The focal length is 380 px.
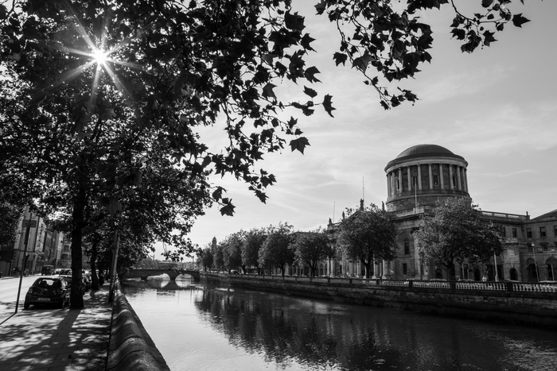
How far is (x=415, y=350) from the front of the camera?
768 inches

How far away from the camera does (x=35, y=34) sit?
545cm

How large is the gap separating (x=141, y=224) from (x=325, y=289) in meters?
35.8

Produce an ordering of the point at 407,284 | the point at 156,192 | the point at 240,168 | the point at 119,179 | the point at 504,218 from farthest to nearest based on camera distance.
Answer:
the point at 504,218, the point at 407,284, the point at 156,192, the point at 240,168, the point at 119,179

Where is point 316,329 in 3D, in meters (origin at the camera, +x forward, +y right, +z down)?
(25.78, 2.57, 9.80)

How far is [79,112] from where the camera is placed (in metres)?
6.30

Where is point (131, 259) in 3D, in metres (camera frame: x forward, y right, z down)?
(45.47, -17.61, 8.88)

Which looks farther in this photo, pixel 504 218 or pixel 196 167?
pixel 504 218

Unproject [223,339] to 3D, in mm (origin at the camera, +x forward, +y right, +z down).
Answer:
(22359, -3216, 9107)

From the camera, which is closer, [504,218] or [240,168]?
[240,168]

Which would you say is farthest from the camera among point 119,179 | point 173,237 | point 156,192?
point 173,237

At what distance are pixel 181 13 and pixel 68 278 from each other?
27.8 meters

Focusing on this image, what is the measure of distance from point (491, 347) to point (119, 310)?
18.8m

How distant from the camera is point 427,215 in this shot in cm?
5762

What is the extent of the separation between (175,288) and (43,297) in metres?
59.3

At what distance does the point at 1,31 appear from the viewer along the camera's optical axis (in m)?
6.45

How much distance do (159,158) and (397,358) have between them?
47.4 ft

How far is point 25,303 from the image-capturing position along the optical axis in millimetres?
17578

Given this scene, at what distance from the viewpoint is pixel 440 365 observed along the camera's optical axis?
1683cm

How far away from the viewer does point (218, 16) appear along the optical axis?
5270 millimetres

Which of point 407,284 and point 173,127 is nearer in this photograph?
point 173,127

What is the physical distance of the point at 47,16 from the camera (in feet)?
17.3

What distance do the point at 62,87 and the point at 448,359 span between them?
19.1 m
